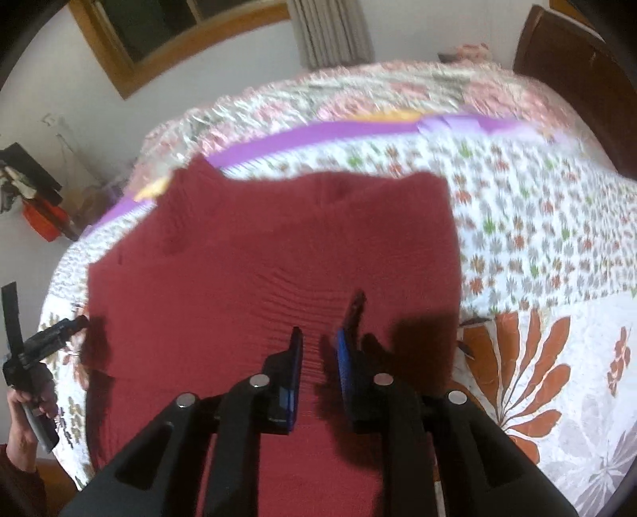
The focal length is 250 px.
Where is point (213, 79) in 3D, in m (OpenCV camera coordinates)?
(-0.687, -1.237, 1.101)

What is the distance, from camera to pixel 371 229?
166 mm

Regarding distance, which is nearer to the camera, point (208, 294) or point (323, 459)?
point (323, 459)

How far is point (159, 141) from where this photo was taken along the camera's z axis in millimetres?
858

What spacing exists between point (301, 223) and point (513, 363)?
0.196 metres

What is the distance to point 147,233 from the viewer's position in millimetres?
242

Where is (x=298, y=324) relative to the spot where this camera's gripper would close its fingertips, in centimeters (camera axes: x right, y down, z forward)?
(-1.6, 0.1, 3.8)

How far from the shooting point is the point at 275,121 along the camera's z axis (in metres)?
0.712

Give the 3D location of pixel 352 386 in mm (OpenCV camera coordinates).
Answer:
(12, 41, 78)

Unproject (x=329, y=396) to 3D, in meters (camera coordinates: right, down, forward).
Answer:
(0.007, 0.083, 0.146)

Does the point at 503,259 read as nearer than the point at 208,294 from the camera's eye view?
Yes

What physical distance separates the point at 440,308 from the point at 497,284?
0.198ft

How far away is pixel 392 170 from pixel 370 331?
0.404ft

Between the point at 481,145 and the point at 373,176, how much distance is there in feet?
0.353

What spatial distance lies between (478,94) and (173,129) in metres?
1.284

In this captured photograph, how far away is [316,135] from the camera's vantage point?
21.3 centimetres

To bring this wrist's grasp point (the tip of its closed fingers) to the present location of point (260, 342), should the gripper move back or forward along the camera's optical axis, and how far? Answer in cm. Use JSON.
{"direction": "forward", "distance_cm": 4.3}

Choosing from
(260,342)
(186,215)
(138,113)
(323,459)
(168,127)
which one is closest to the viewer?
(323,459)

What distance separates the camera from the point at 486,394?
0.128 metres

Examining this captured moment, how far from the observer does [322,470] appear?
128 mm

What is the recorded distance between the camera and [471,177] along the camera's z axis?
154 millimetres

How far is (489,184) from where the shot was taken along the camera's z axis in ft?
0.491

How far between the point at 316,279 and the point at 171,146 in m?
1.048

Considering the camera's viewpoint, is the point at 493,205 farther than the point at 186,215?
No

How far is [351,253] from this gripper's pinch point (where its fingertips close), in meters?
0.065

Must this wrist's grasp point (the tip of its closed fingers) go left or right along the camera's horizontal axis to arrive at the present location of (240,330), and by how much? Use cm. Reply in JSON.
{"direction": "left", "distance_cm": 6.3}

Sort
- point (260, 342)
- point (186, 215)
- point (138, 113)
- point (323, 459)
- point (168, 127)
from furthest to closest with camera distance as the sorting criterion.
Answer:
1. point (138, 113)
2. point (168, 127)
3. point (186, 215)
4. point (260, 342)
5. point (323, 459)
